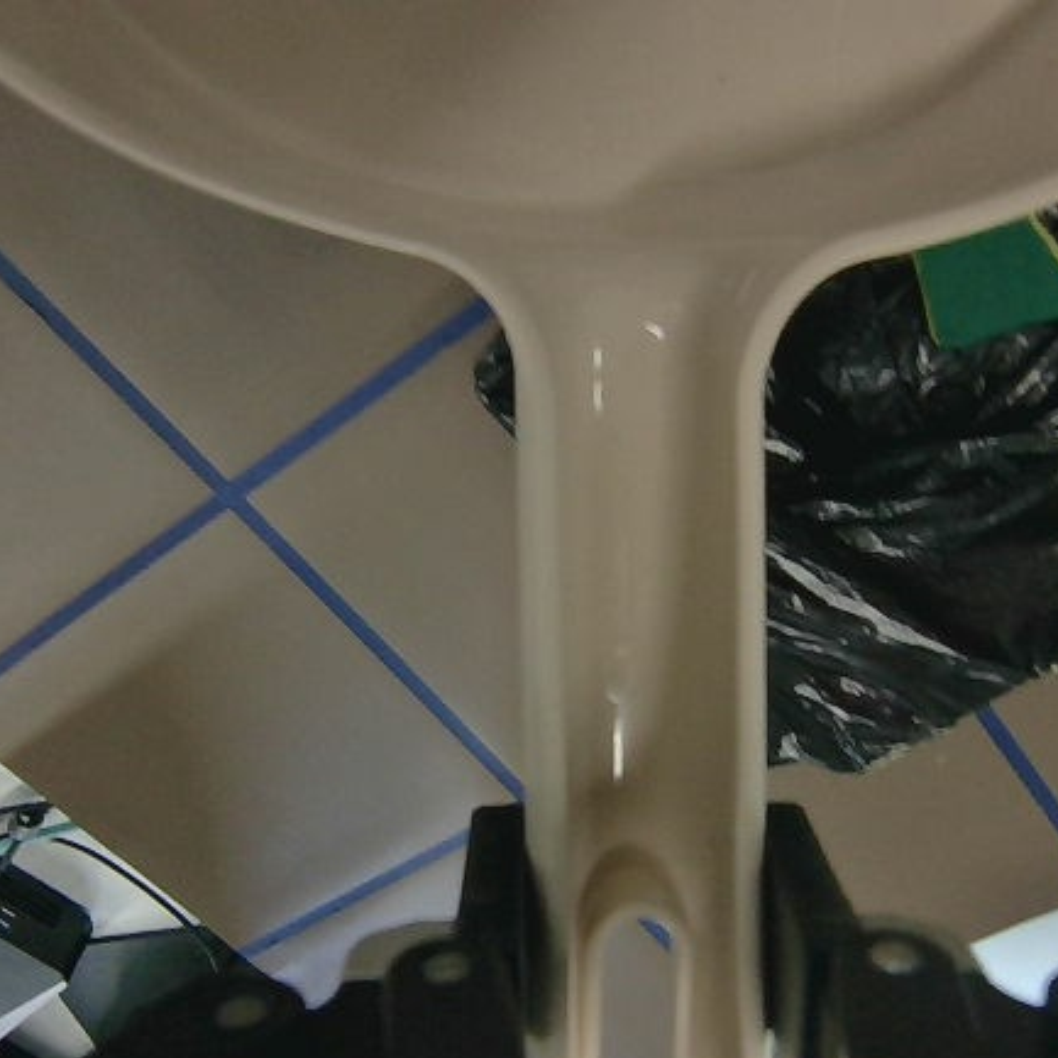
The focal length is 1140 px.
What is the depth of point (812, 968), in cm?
12.1
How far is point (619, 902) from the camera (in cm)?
14.4
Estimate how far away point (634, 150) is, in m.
0.19
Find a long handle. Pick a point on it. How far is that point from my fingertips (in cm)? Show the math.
Where the fingertips would meet: pixel (642, 861), depth ≈ 15.9 cm
Long handle: pixel (641, 404), depth ≈ 14.7 cm
Forward = object depth − fingertip depth = 14.7 − 15.9 = -1.2 cm
Right of the fingertips ≈ -0.1 cm
Down from the fingertips ≈ -6.2 cm
Straight-line distance = √(forward² + right² + down²) = √((-1.2)² + (-0.1)² + (-6.2)²) = 6.3 cm
